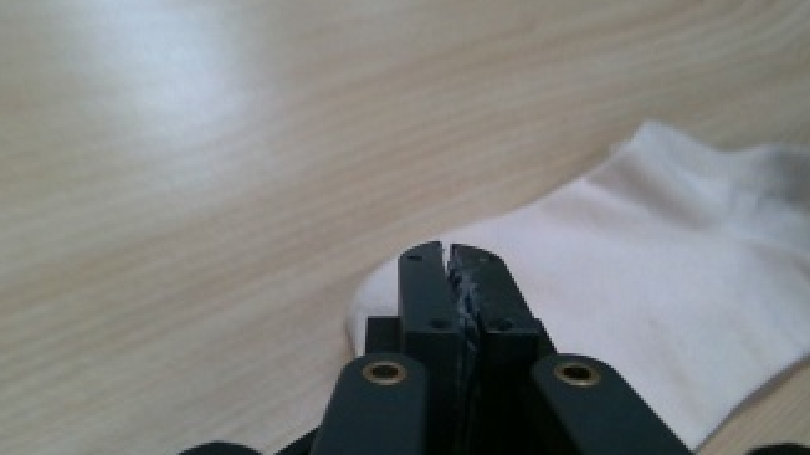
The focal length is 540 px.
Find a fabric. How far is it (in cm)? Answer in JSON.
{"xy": [689, 279], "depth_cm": 17.6}
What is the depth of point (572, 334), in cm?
15.6
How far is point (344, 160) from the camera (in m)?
0.19
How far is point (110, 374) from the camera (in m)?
0.13
